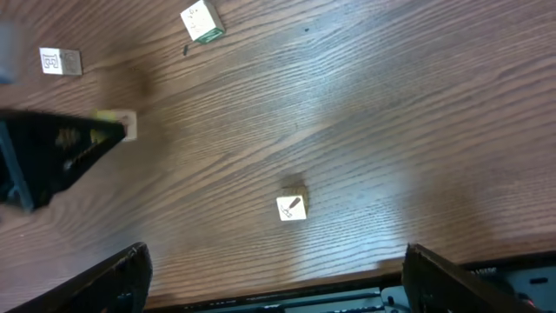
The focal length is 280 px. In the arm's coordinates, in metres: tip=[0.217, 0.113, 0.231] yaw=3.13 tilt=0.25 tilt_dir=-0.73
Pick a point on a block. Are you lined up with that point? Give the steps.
Block: at (61, 60)
Where the gripper would land: (316, 131)
Gap right in the image ≈ -0.313 m
Gap up in the image ≈ 0.079 m
Image right, in the arm's axes = (cos(yaw), sin(yaw)) = (cos(3.13), sin(3.13)) = (-1.000, 0.012)
Image up, in the arm's axes = (-sin(yaw), cos(yaw)) = (-0.012, -1.000)
Move = gap right * image right + gap up * image up = -0.313 * (-1.000, 0.012) + 0.079 * (-0.012, -1.000) = (0.312, -0.083) m
Goal = tip + move = (0.217, 0.113) + (0.312, -0.083) = (0.529, 0.030) m
Length of the move = sqrt(0.312^2 + (-0.083)^2) = 0.323 m
Lined up (within 0.02 m)? 0.323 >= 0.02, so no
